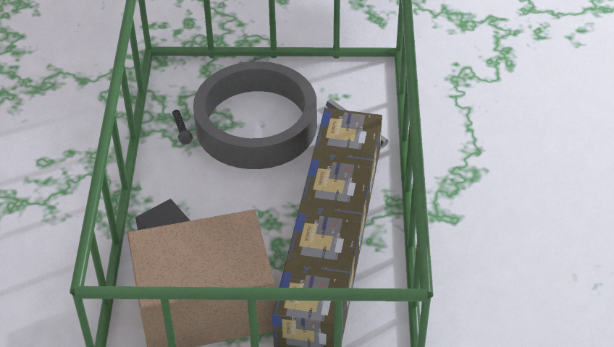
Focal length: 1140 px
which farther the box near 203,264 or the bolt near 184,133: the bolt
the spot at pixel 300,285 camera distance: 73.3 cm
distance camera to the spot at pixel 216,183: 84.3 cm
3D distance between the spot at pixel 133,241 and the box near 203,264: 5.0 cm
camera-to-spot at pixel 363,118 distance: 83.6 cm
